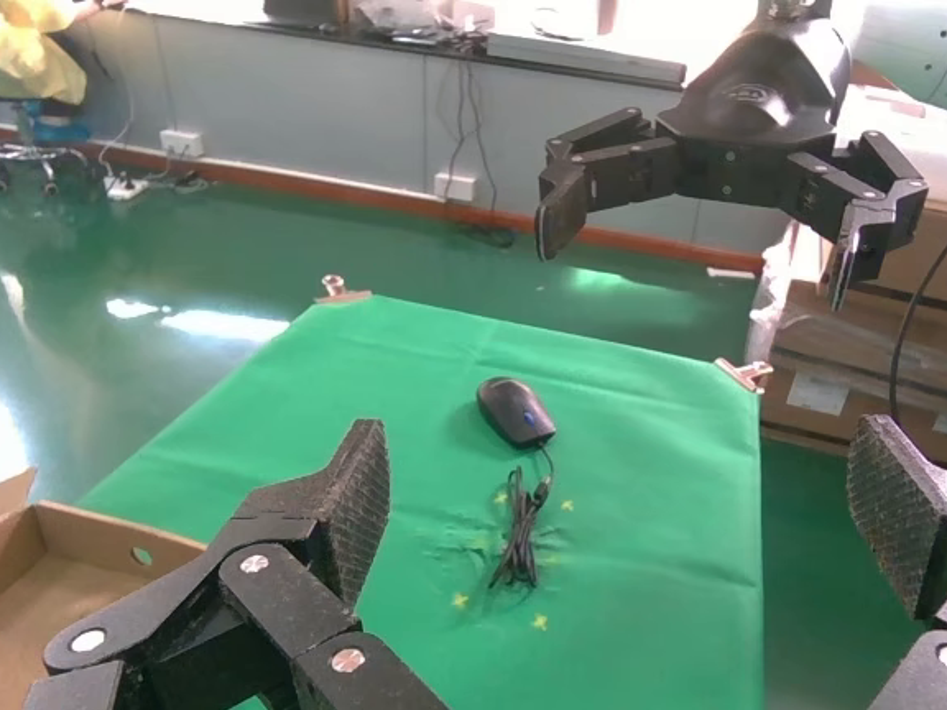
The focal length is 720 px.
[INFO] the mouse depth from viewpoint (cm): 72.4
